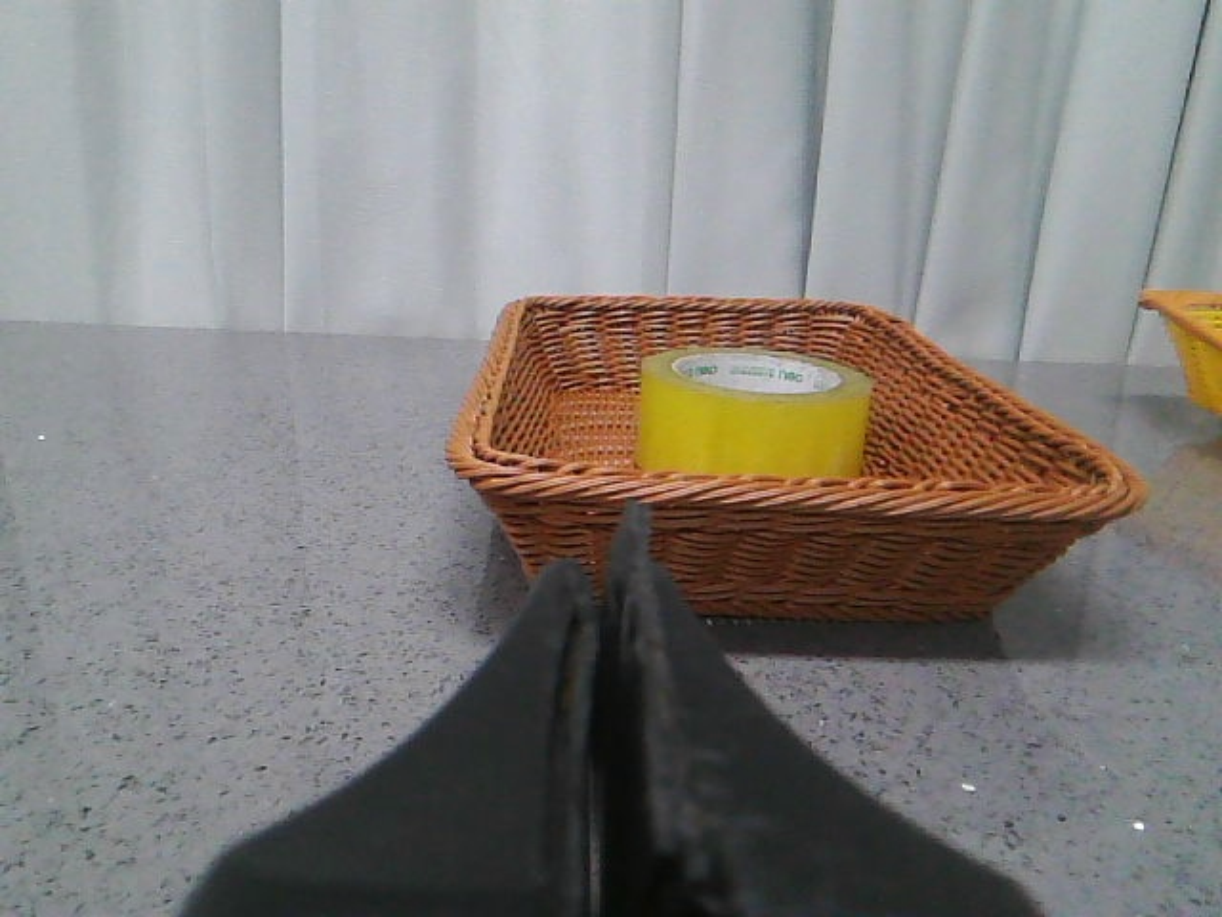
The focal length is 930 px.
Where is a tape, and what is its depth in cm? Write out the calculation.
Location: (722, 411)
Edges: (640, 407), (867, 416)
Size in pixels = sqrt((867 - 640)^2 + (416 - 407)^2) = 227 px
Physical size: about 10.4 cm
Depth = focal length * physical size / size in pixels = 930 * 10.4 / 227 = 42.6 cm
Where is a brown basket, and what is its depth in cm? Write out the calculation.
Location: (978, 488)
Edges: (447, 450), (1127, 467)
Size in pixels = sqrt((1127 - 447)^2 + (467 - 450)^2) = 680 px
Physical size: about 23.8 cm
Depth = focal length * physical size / size in pixels = 930 * 23.8 / 680 = 32.5 cm
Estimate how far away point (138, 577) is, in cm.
36.8
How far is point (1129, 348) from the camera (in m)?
0.81
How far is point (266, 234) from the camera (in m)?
0.77
